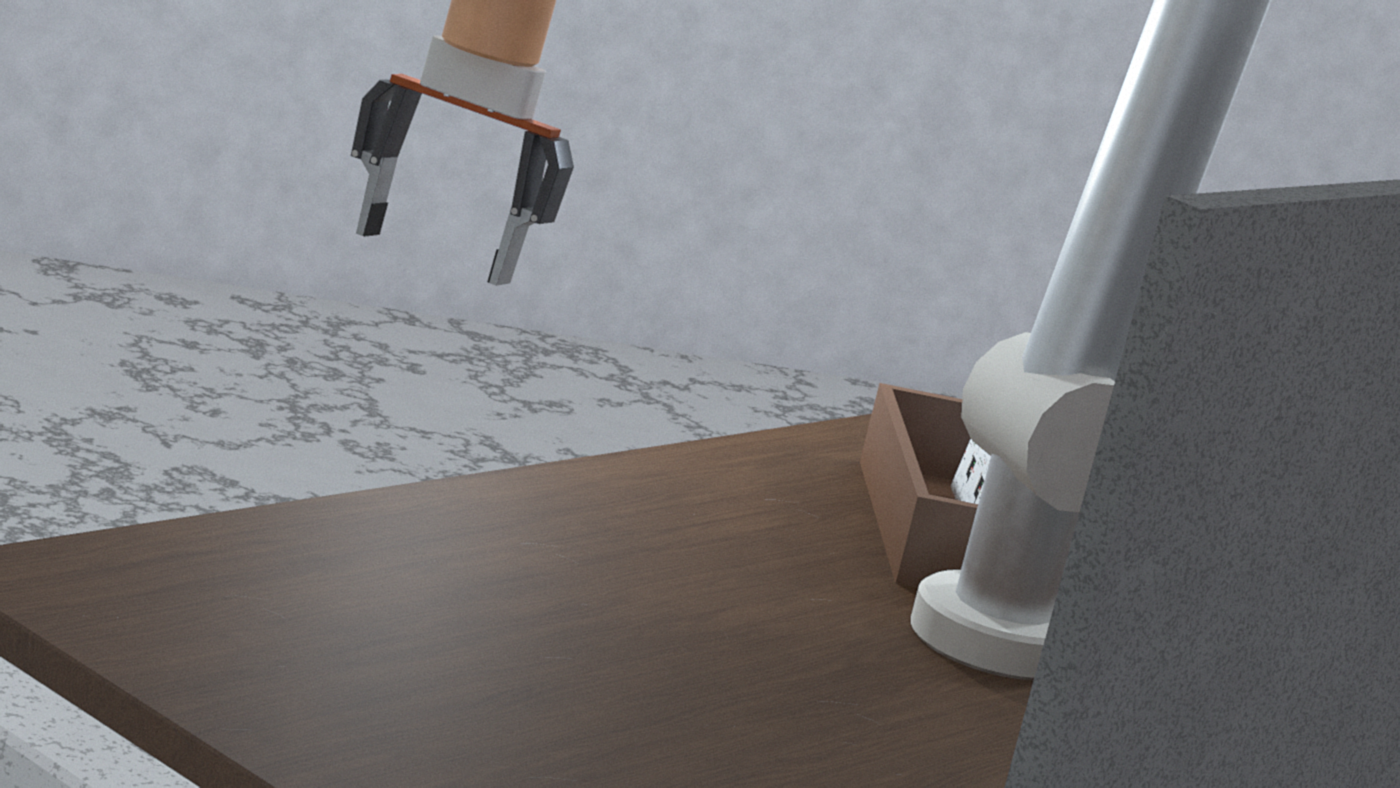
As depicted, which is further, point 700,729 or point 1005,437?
point 1005,437

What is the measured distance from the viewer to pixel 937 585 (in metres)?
2.380

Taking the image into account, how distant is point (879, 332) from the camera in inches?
239.62

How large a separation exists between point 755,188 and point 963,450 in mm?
3220

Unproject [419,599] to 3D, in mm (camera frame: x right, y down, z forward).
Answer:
(-200, 147, 2215)

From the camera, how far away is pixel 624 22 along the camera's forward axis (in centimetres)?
577.0

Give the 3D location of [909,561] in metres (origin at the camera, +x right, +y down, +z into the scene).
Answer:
(0.166, 0.133, 2.465)

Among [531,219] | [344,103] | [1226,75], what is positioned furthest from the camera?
[344,103]

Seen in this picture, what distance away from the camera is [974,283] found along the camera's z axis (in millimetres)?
6094

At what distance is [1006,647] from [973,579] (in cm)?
6.3

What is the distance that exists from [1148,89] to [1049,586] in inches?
15.05

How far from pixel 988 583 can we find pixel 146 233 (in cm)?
362.2

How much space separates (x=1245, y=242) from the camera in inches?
57.40

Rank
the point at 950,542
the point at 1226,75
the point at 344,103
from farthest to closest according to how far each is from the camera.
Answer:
the point at 344,103 → the point at 950,542 → the point at 1226,75

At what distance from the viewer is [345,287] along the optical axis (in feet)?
19.120

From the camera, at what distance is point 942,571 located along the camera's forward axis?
2469mm

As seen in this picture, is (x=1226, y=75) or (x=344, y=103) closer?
(x=1226, y=75)

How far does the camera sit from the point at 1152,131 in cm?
224.1

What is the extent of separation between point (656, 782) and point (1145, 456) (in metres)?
0.635

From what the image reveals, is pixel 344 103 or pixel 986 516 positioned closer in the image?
pixel 986 516

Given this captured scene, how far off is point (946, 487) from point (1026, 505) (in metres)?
0.418

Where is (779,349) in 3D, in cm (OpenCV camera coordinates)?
(15.5, -8.7, 605.4)

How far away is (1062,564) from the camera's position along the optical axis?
234.0cm
